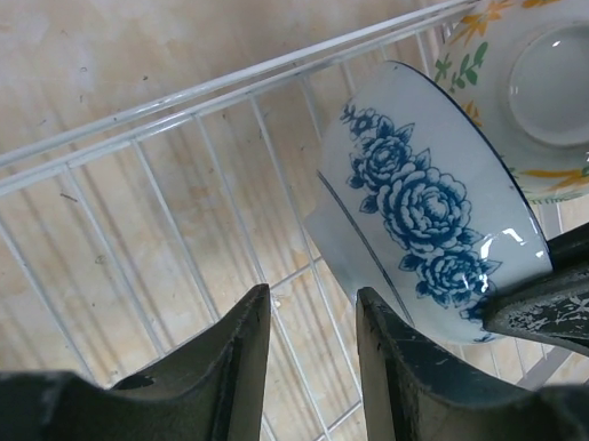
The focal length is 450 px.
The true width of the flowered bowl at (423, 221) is 7.7 centimeters.
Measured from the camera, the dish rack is 19.0 centimeters away.
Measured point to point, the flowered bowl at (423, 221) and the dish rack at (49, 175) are 15.9 centimeters apart.
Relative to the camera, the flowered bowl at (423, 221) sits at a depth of 12.9 centimeters.
